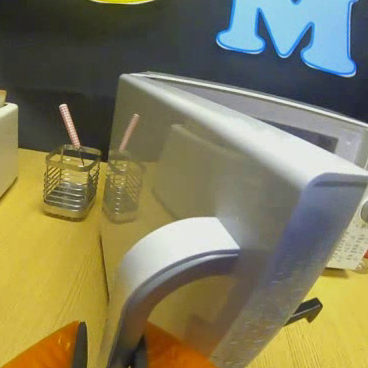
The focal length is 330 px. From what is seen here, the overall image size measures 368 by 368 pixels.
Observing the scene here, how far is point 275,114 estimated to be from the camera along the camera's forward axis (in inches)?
15.05

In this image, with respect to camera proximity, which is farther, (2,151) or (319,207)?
(2,151)

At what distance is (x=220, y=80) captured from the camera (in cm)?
74.5

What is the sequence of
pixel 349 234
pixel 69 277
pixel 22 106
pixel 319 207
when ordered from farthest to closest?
pixel 22 106 → pixel 349 234 → pixel 69 277 → pixel 319 207

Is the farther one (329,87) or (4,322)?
(329,87)

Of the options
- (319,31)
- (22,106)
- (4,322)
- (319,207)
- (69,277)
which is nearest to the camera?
(319,207)

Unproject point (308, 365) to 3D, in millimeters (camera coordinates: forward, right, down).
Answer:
(275, 144, 209)

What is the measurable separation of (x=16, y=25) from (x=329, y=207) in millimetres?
891

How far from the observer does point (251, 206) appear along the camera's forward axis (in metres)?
0.109

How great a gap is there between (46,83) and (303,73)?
0.641 metres

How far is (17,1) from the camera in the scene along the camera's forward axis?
0.655m

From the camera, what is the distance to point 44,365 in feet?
0.296

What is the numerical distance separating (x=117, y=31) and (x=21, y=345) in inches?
29.85

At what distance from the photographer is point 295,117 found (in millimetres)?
387

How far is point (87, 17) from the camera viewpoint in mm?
688

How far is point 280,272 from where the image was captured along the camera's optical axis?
102 mm

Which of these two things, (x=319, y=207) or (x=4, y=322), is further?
(x=4, y=322)

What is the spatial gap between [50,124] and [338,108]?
739mm

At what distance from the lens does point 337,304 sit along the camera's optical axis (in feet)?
1.285

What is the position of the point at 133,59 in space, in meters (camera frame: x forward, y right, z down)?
(0.730, -0.107, -0.344)

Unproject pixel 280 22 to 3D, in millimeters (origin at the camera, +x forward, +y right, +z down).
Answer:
(683, 257, -440)

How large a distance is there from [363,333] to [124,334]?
1.240ft

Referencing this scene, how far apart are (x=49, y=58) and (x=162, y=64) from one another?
0.937 ft
